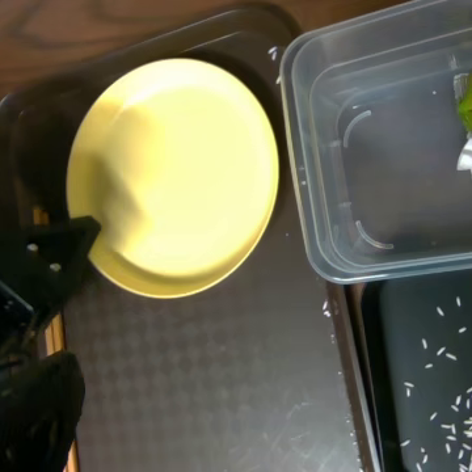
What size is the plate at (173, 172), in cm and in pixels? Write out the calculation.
Real size ≈ 18.8 cm
Edge pixels: (172, 59), (172, 296)
Size in the image = 296 - 59 = 237 px
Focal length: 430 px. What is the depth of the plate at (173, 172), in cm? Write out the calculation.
Distance = focal length × real size / size in the image = 430 × 18.8 / 237 = 34.1 cm
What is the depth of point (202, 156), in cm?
34.4
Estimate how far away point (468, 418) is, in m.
0.290
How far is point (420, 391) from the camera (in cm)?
29.8
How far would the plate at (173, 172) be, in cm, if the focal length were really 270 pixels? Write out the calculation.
Distance = focal length × real size / size in the image = 270 × 18.8 / 237 = 21.4 cm
